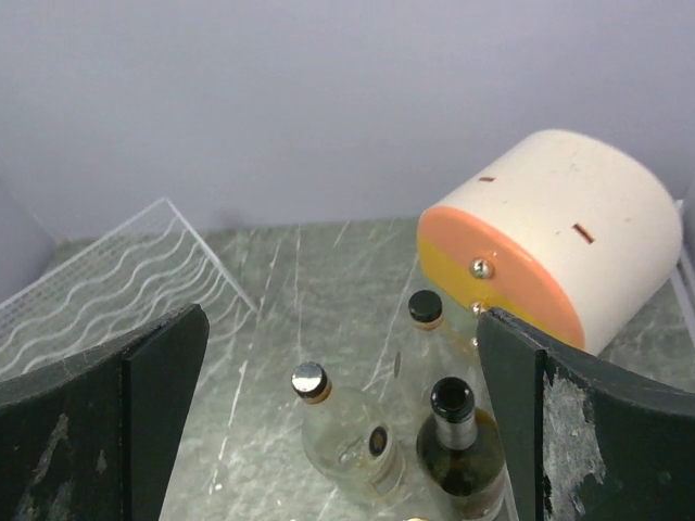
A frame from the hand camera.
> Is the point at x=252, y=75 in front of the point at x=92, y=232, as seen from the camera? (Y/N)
Y
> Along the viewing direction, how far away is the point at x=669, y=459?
Roughly 5.6 centimeters
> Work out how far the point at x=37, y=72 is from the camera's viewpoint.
Roughly 70.0 centimeters
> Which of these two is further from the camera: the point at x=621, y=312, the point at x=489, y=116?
The point at x=489, y=116
